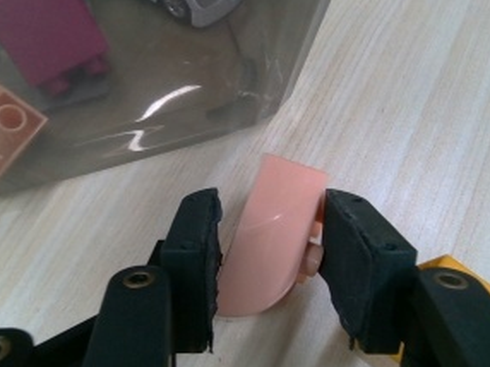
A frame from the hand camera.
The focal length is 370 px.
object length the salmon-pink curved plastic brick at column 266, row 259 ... 4.3 centimeters
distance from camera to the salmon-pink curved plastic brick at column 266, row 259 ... 9.6 centimeters
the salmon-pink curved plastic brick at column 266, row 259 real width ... 2.3 centimeters
